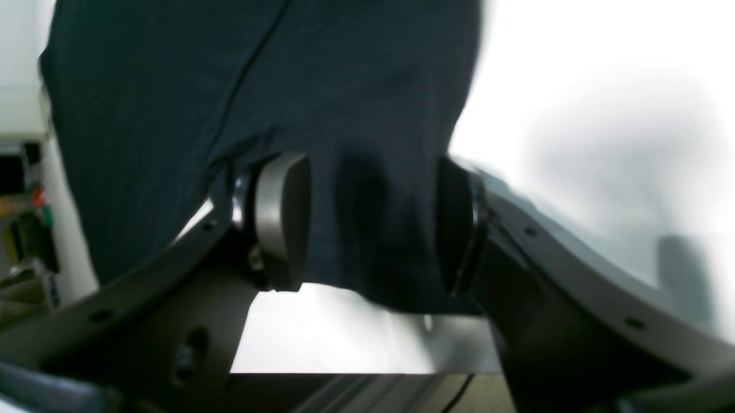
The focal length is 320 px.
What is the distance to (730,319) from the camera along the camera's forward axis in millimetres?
91

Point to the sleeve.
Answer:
(367, 229)

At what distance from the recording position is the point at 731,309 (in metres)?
0.091

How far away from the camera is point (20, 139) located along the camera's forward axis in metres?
0.549

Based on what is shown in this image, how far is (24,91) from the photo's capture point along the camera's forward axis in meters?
0.546
